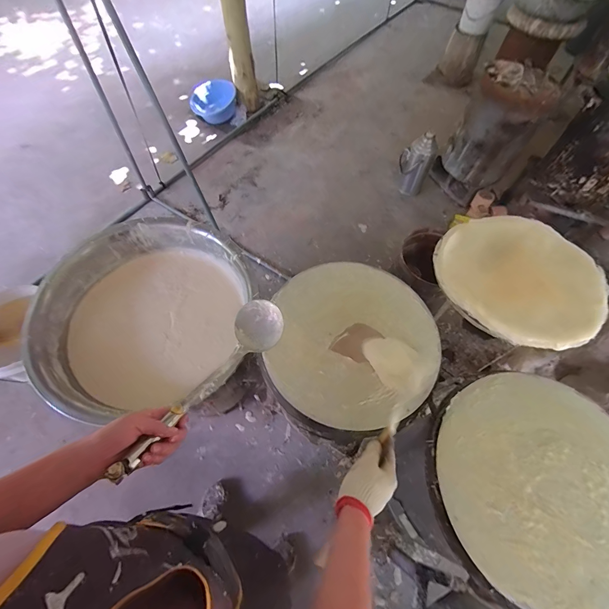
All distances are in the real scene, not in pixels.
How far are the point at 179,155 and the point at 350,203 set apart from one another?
1243 millimetres

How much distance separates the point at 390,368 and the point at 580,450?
0.365 meters

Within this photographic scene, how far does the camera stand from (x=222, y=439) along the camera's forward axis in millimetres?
1370

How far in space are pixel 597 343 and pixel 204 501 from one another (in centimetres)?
155.5

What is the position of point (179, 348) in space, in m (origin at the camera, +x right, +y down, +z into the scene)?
(-0.341, 0.121, 0.866)

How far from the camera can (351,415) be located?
24.64 inches

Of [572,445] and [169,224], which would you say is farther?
[169,224]

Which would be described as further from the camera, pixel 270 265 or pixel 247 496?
pixel 270 265

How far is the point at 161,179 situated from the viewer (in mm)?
2033

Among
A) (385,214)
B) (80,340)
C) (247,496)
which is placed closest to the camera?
(80,340)

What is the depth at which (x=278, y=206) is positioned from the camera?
1937 millimetres

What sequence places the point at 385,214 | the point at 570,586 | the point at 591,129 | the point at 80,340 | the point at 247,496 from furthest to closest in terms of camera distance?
1. the point at 385,214
2. the point at 591,129
3. the point at 247,496
4. the point at 80,340
5. the point at 570,586

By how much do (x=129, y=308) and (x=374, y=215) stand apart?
5.172 ft

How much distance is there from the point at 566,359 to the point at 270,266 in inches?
54.59

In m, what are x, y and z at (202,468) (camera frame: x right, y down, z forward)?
(-0.425, 0.684, 1.318)

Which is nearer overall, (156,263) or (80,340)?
(80,340)

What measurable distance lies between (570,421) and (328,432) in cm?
46.7

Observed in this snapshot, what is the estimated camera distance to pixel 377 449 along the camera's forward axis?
546 mm

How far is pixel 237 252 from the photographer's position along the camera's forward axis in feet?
2.905

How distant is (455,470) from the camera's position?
57.0 centimetres

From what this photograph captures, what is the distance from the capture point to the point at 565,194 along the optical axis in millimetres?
1722

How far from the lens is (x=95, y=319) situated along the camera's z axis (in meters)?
0.881

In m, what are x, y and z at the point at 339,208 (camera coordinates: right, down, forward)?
(0.219, -0.602, 1.982)
